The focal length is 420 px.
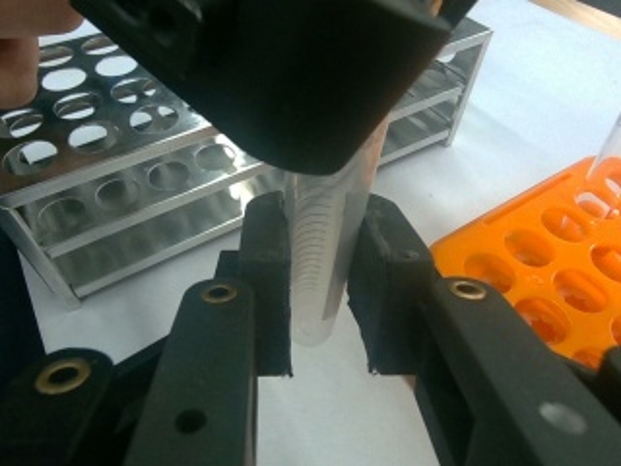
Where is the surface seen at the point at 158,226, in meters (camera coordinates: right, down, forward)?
(-0.073, -0.003, 0.198)

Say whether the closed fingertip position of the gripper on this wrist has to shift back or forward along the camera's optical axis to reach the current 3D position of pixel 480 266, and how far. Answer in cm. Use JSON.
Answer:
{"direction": "forward", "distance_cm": 5.0}

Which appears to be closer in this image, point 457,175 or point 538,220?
point 538,220

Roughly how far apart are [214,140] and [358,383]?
0.127m

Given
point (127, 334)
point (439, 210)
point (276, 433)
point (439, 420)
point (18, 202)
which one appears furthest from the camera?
point (439, 210)

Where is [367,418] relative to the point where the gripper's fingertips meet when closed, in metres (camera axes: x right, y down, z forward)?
(0.020, 0.066, 0.054)

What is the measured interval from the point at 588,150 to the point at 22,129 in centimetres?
32.1

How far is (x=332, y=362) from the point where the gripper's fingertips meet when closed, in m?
0.084

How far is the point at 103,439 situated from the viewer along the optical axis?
53 millimetres

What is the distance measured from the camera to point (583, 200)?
185 mm

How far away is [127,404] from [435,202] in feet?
0.697

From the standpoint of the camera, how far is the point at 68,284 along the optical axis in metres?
0.179

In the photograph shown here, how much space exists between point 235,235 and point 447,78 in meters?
0.150

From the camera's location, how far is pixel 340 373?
6.99 inches

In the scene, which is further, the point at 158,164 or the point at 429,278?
the point at 158,164

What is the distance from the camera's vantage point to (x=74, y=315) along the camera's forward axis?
0.186 meters

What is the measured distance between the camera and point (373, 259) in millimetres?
84

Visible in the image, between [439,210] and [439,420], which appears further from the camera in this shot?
[439,210]

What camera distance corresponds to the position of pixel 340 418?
0.166m

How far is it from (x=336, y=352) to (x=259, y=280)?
0.117 metres

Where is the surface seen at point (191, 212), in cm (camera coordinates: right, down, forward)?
(-5.9, -1.0, 20.4)

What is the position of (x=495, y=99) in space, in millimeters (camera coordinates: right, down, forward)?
(136, -98, 317)

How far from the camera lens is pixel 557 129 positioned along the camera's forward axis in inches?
11.72

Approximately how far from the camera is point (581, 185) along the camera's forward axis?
0.189 metres

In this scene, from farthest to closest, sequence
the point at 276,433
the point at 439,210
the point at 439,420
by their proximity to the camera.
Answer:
the point at 439,210
the point at 276,433
the point at 439,420

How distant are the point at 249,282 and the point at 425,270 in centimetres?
3.2

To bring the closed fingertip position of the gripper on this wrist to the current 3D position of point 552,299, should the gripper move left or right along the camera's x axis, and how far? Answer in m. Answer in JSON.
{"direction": "right", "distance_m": 0.081}
